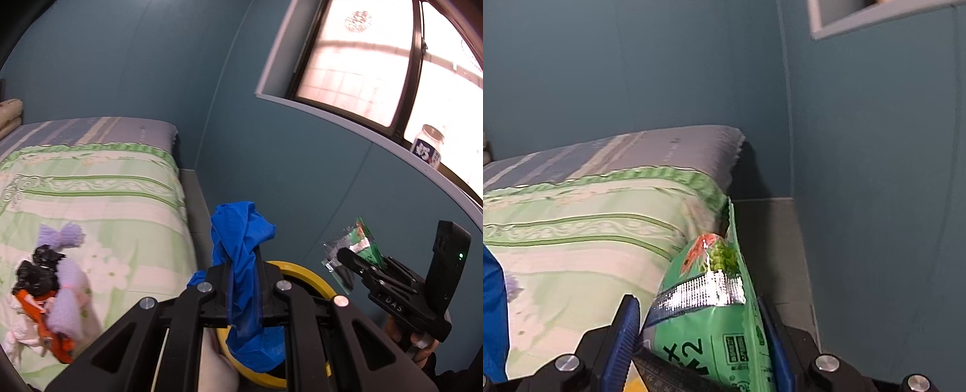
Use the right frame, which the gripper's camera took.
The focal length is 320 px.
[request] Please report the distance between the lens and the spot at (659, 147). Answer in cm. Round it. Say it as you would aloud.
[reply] One hundred thirty-seven centimetres.
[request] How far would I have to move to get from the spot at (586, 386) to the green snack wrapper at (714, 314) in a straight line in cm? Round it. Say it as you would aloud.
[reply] Four centimetres.
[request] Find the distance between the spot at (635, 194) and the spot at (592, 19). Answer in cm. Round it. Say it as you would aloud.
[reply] One hundred forty-one centimetres.
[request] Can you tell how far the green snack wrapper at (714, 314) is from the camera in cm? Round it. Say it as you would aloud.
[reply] Nine centimetres.
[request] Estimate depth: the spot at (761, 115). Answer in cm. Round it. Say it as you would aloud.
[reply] One hundred sixty-nine centimetres.
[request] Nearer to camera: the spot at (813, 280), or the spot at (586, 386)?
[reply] The spot at (586, 386).
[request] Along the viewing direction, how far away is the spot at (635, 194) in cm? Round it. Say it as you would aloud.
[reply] Seventy-three centimetres.
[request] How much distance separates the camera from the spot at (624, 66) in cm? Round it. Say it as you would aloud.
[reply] One hundred sixty-four centimetres.
